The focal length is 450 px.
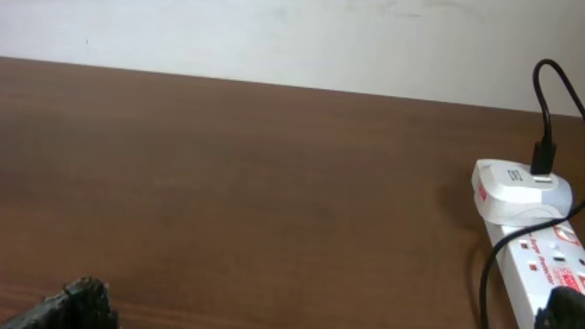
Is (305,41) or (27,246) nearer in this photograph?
(27,246)

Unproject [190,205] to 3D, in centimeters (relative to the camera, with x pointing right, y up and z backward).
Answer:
(-8.6, -3.4, -39.7)

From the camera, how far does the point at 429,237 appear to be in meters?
0.373

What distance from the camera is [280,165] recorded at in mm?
456

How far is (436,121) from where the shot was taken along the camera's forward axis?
1.825 feet

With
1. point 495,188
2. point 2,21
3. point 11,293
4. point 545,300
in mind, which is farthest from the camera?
point 2,21

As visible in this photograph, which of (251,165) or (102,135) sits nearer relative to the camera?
(251,165)

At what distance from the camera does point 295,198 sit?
41.1cm

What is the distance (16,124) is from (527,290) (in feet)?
1.679

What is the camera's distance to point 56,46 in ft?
2.115

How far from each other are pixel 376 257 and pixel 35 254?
25.1 cm

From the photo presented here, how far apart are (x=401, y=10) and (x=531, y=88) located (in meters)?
0.210

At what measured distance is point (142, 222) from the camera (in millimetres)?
377

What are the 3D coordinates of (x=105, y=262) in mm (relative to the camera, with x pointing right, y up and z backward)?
(-133, -70, -340)

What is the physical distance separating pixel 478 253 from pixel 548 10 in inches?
13.98

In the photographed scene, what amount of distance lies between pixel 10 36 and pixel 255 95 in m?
0.356

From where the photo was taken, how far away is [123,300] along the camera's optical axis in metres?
0.311

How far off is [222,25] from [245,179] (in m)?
0.260

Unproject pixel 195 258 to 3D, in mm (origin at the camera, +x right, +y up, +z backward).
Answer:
(-71, -69, -345)

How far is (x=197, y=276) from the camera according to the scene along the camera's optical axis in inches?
12.98

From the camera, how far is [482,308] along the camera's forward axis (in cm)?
30.9

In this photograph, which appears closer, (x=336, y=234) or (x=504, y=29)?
(x=336, y=234)

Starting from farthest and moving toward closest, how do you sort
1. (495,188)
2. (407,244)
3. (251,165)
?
1. (251,165)
2. (407,244)
3. (495,188)
